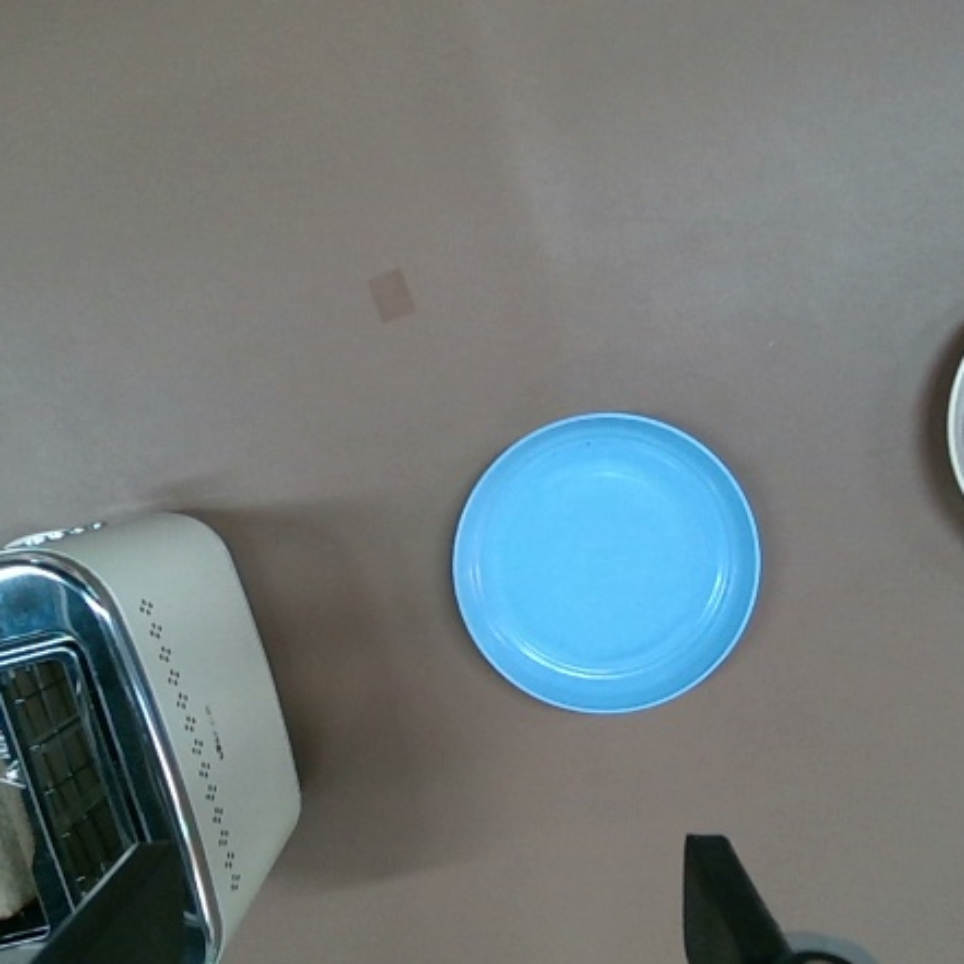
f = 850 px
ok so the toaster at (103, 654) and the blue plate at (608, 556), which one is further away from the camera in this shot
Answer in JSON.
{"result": "blue plate"}
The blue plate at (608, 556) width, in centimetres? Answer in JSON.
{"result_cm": 19.7}
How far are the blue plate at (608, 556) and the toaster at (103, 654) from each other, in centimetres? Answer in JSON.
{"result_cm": 31.0}
